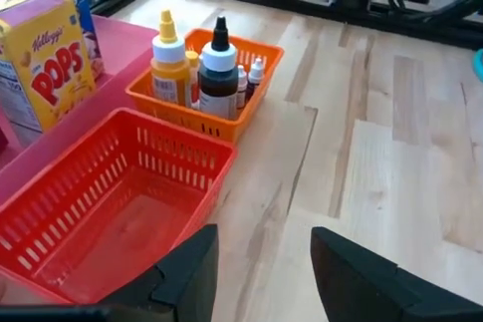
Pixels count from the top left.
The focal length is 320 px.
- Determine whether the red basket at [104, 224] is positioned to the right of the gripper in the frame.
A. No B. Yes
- A
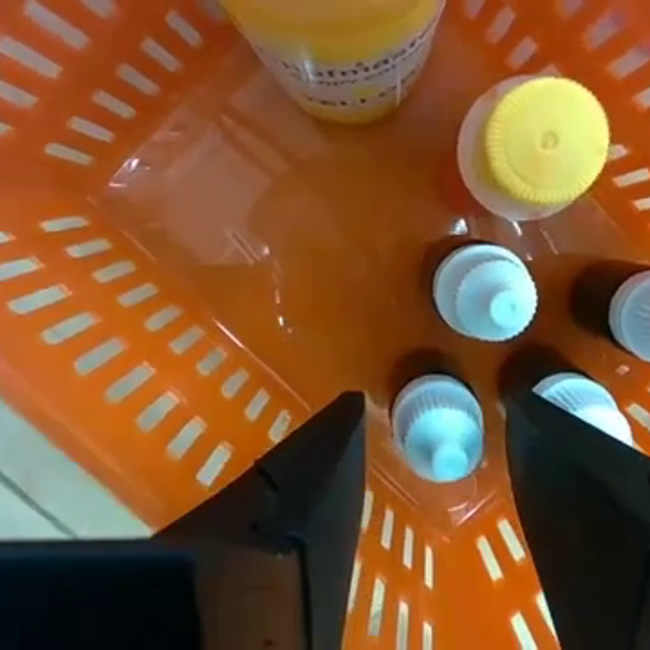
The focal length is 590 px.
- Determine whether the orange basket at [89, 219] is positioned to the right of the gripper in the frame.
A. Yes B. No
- B
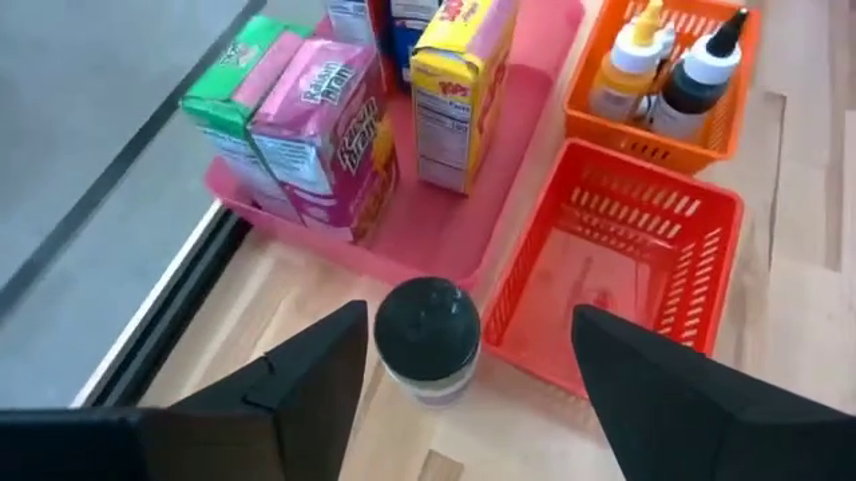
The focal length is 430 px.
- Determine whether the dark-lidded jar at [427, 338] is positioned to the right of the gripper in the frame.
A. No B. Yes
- A
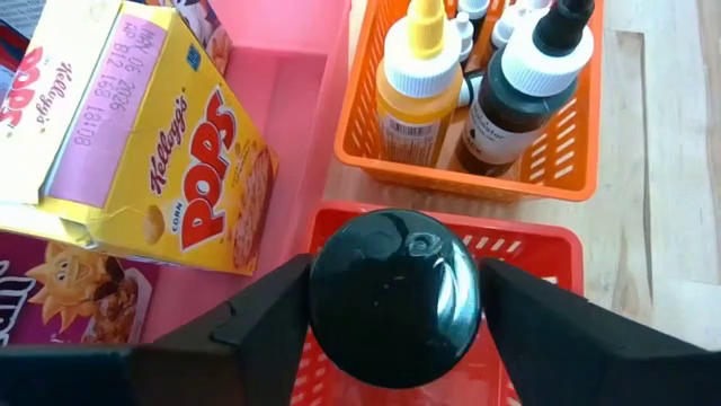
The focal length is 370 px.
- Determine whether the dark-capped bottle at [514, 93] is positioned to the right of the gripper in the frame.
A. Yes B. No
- A
